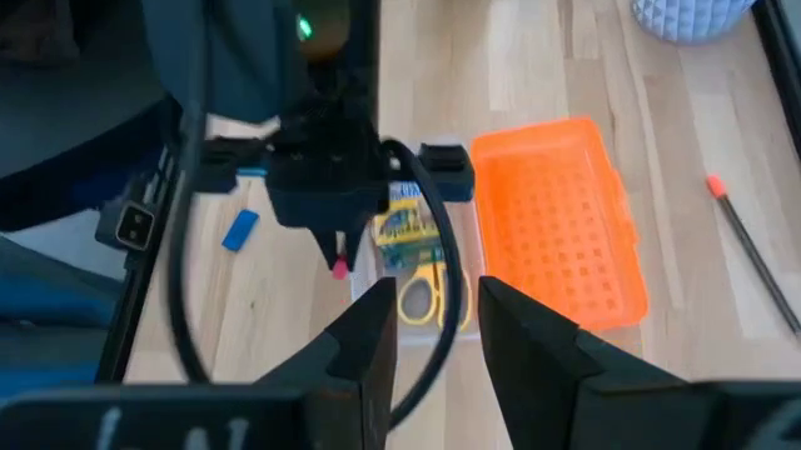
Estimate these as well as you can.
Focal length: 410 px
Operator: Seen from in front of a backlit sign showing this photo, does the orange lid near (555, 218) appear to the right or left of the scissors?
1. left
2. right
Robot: 2. right
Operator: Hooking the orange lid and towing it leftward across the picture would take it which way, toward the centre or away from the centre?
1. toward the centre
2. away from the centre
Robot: 1. toward the centre
